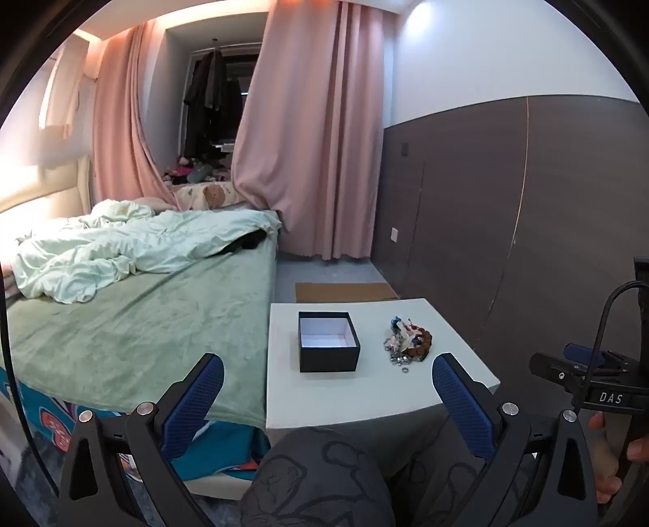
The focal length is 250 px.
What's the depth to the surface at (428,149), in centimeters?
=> 117.5cm.
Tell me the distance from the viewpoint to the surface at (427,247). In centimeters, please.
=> 127.5cm.
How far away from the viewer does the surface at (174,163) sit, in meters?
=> 2.115m.
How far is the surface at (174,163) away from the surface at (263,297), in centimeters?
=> 245.3cm.
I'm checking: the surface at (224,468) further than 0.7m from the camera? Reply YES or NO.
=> NO.
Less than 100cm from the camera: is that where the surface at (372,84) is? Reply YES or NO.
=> NO.
